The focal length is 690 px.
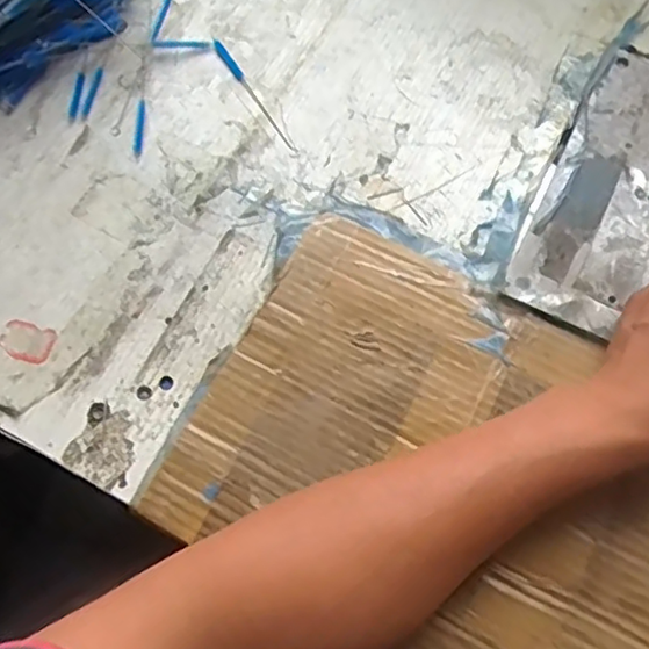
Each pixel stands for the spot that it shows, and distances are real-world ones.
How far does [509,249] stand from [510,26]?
0.205m

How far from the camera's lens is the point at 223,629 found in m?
0.327

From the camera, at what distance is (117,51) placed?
1.767 ft

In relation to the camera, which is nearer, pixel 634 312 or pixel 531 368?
pixel 634 312

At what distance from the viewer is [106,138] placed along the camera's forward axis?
0.512m

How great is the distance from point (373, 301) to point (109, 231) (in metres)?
0.191

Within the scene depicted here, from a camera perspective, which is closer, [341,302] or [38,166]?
[341,302]

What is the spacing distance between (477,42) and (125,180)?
293 mm

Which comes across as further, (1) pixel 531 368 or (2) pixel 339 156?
(2) pixel 339 156

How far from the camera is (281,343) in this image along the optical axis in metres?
0.446

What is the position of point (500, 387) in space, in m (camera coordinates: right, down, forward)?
(0.108, 0.037, 0.425)

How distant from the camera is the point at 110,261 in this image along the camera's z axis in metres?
0.478

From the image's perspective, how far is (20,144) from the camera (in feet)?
1.696

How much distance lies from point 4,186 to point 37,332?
0.120 meters

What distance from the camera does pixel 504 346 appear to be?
43.3 centimetres

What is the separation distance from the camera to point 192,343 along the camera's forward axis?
0.455 meters

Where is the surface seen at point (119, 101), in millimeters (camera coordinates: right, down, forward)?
(-158, -172, 524)

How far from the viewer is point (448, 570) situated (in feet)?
1.163

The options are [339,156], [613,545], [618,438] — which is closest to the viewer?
[618,438]

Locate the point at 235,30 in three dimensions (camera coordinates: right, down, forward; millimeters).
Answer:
(-73, -241, 547)

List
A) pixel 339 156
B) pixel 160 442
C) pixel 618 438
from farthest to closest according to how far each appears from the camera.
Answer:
1. pixel 339 156
2. pixel 160 442
3. pixel 618 438

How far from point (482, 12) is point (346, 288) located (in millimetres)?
272

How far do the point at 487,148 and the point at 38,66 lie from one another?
0.349 m
